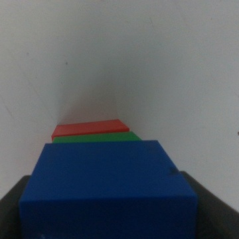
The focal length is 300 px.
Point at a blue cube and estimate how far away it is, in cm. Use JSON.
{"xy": [106, 186], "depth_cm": 10.2}
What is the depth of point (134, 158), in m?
0.129
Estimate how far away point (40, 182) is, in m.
0.105
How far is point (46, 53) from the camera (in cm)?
22.5
